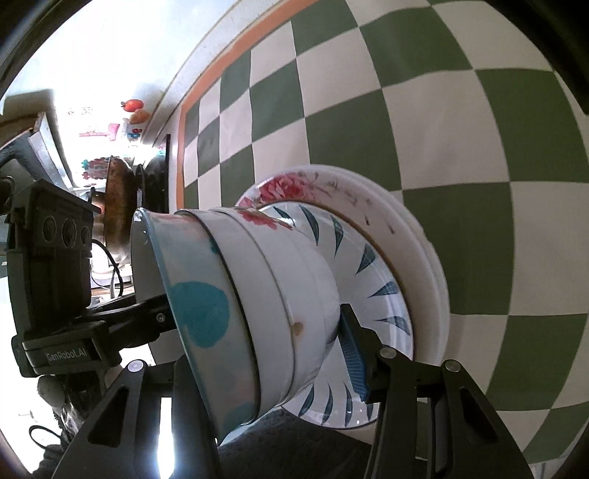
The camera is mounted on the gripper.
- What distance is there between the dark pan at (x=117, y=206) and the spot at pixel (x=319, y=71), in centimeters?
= 46.9
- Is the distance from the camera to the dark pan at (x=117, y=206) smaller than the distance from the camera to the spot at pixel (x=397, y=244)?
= Nope
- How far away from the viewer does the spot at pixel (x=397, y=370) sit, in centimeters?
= 6.5
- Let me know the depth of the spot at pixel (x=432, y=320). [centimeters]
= 9.1
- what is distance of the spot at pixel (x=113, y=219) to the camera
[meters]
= 0.375
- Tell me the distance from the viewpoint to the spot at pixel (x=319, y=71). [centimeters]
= 15.8
